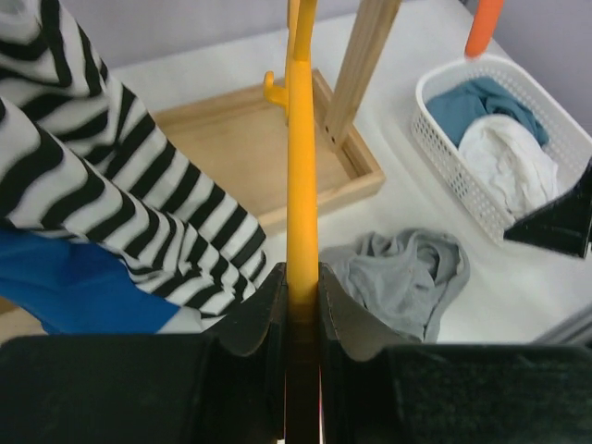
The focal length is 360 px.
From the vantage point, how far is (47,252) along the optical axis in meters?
0.30

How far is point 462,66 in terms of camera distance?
0.63 meters

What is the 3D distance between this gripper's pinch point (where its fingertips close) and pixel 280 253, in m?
0.39

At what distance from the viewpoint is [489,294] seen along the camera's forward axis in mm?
548

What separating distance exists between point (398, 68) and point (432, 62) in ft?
0.27

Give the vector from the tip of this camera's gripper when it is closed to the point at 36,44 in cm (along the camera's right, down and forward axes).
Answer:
(-16.4, -12.9, 7.2)

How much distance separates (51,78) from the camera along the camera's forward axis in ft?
0.81

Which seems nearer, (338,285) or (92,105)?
(338,285)

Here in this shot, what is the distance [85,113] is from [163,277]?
0.623 feet

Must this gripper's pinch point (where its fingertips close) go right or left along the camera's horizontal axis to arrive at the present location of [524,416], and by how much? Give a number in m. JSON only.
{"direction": "right", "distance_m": 0.017}

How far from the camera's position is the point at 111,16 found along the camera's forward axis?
0.56 metres

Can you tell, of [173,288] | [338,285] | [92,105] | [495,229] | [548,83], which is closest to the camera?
[338,285]

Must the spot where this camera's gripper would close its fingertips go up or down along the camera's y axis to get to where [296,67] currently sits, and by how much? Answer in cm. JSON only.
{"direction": "up", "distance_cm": 8.4}

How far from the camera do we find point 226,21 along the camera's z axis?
0.66 m

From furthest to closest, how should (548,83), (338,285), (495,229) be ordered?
(548,83), (495,229), (338,285)

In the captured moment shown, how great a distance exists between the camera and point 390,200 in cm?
59.4

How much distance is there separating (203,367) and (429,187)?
2.051 feet

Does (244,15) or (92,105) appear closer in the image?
(92,105)

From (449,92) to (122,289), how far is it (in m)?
0.62

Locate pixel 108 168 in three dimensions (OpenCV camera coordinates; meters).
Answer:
(-0.204, -0.057, 0.381)

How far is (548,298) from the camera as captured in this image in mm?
558

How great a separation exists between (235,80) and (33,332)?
497 millimetres

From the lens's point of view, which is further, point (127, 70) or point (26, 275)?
point (127, 70)

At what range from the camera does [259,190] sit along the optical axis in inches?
22.24

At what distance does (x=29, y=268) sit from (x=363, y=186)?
1.350 ft

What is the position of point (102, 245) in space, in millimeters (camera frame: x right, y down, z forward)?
(-162, 19, 293)

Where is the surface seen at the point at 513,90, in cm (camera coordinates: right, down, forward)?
(39.4, -24.5, 66.1)
